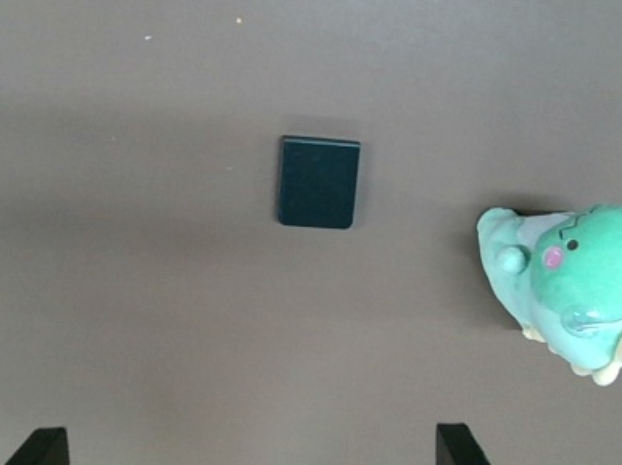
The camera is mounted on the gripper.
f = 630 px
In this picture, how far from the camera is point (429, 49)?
0.555 m

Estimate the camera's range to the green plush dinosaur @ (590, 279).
0.443 m

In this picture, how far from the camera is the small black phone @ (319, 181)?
0.580 m

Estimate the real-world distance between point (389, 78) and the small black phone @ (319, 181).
0.113 m

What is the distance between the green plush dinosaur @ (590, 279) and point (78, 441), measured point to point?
0.537 m

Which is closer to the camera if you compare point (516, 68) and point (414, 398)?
point (516, 68)

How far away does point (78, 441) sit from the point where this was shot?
0.669 m

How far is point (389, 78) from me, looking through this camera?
0.563 m

